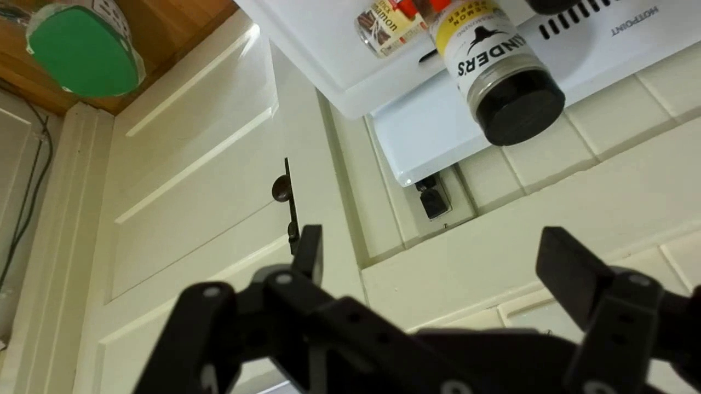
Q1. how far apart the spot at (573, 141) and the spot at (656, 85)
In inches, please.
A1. 4.1 in

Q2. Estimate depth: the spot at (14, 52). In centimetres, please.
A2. 131.9 cm

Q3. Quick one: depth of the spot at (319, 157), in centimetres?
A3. 68.2 cm

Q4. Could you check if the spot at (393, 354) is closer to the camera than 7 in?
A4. Yes

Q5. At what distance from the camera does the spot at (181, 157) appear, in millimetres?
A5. 1205 mm

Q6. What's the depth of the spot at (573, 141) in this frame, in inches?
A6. 19.0 in

